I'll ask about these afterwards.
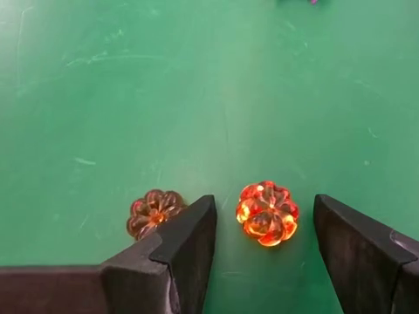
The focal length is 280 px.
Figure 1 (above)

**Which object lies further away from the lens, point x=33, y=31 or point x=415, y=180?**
Point x=33, y=31.

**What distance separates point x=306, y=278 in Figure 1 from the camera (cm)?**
9.7 cm from the camera.

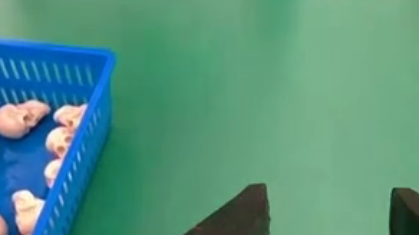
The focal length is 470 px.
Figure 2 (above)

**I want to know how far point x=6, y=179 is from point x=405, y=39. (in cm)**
That's roughly 32.4 cm.

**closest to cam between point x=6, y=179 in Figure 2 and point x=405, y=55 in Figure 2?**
Should be point x=6, y=179 in Figure 2.

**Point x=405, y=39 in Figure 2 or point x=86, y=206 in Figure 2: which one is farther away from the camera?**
The more distant is point x=405, y=39 in Figure 2.

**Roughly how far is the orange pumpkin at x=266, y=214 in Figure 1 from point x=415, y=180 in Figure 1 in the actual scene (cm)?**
~6.3 cm

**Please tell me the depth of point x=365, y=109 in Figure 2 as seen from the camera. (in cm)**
34.0 cm, roughly.

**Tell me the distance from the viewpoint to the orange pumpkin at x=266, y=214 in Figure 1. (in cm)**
Roughly 9.8 cm from the viewpoint.

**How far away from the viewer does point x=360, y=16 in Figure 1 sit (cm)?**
Estimated at 14.4 cm.

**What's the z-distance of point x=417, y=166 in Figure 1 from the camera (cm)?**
Roughly 10.6 cm.

